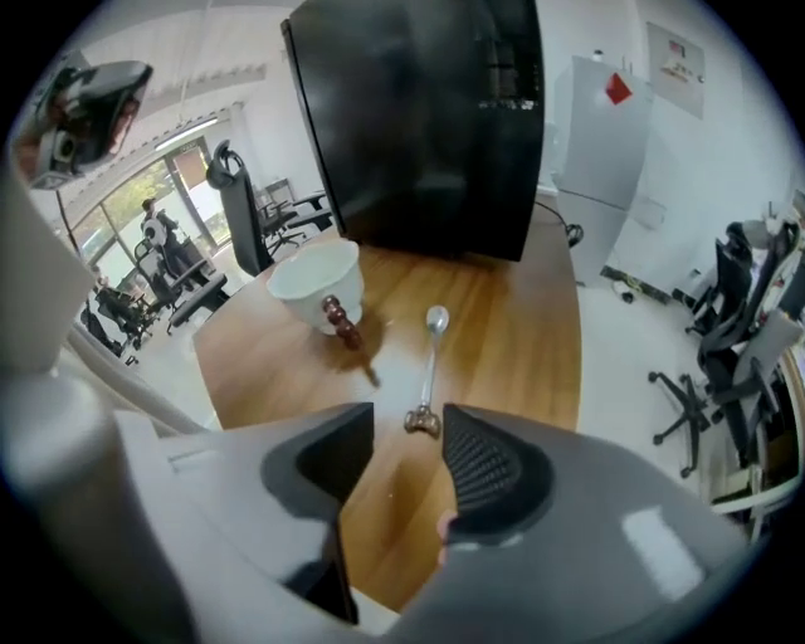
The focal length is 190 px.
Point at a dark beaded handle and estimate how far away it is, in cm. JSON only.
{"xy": [340, 318], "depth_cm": 14.6}
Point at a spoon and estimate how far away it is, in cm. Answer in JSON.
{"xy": [432, 365], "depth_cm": 18.2}
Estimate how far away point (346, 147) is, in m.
0.233
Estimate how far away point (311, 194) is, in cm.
258.4
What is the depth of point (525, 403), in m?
0.141
